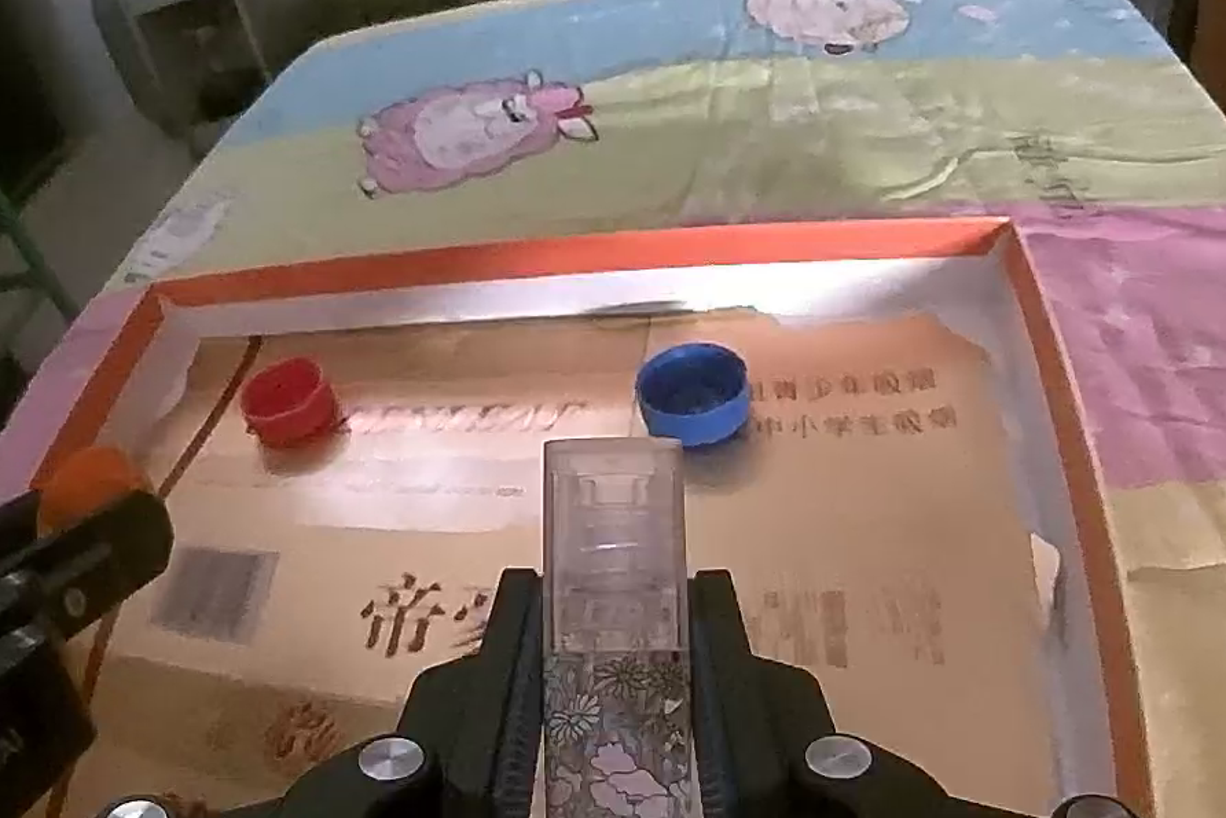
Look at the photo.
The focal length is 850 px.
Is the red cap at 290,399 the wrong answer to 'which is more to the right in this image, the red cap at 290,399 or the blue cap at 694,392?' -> yes
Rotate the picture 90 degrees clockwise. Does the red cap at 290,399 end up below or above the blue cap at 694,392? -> above
